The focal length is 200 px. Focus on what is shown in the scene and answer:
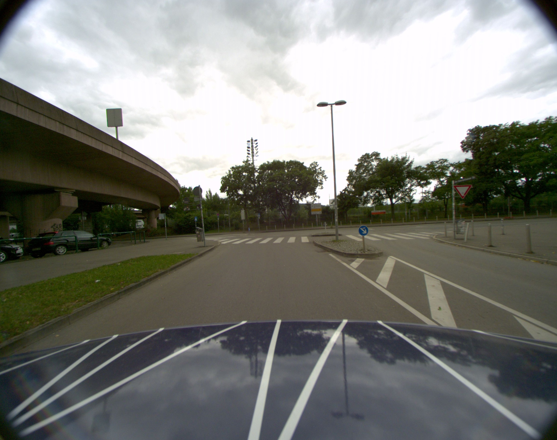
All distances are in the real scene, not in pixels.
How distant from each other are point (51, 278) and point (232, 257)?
5.70 m

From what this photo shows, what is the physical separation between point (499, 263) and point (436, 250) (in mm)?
2566

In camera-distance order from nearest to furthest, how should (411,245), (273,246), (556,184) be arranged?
(411,245) < (273,246) < (556,184)

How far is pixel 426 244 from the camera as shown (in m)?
10.6

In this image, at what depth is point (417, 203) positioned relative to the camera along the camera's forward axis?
43227 mm

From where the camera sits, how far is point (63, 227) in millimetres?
16215

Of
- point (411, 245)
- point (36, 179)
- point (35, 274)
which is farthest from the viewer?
point (36, 179)

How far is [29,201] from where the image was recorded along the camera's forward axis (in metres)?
14.6

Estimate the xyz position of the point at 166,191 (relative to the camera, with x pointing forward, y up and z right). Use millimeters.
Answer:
(35469, 5544, -20534)

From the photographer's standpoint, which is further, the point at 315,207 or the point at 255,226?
the point at 255,226

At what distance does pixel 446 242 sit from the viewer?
10197 mm

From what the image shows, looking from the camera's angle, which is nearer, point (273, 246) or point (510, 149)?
point (273, 246)

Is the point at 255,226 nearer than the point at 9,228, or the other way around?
the point at 255,226

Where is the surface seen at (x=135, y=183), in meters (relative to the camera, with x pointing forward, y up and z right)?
(25.18, 5.01, -18.54)

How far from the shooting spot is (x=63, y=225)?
16278 mm

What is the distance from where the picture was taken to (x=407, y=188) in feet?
117

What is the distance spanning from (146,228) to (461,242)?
2392 inches

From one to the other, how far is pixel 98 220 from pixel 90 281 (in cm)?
8608

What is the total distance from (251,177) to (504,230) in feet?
105

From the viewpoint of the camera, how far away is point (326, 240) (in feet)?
46.9

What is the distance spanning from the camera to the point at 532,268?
5470mm

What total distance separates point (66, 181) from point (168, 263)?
16052 mm

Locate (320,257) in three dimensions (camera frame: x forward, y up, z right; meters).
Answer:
(8.37, -1.50, 1.76)
